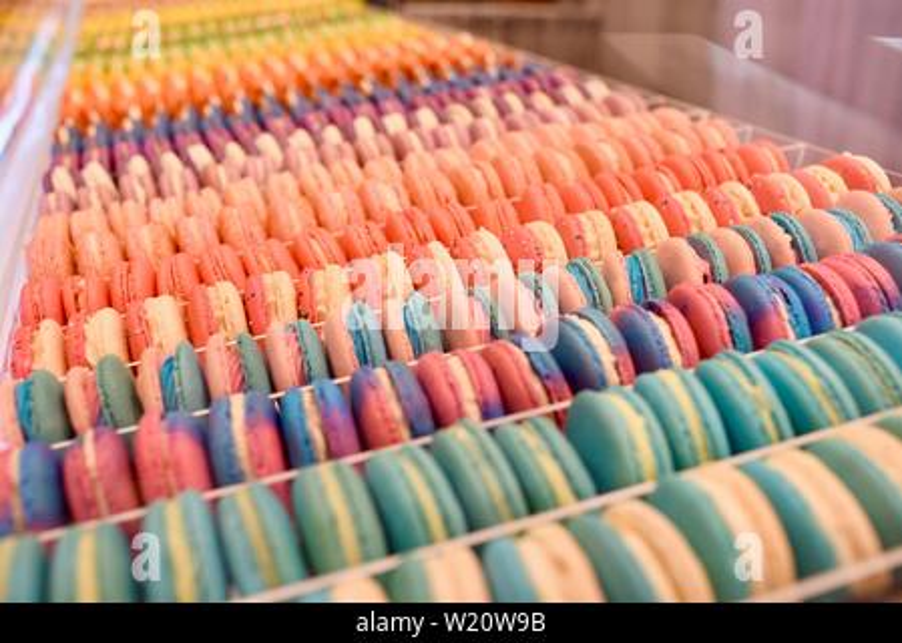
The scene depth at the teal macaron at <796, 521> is 33 centimeters.
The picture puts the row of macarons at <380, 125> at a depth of 70 centimeters.
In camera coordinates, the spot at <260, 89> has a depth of 80 centimeters.
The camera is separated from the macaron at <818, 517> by 33 centimeters.
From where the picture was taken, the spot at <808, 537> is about 33 centimeters away.
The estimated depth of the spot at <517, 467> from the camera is 36 centimeters.
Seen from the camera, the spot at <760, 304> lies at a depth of 42 centimeters.
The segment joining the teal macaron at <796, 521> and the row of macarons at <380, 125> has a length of 42 centimeters.
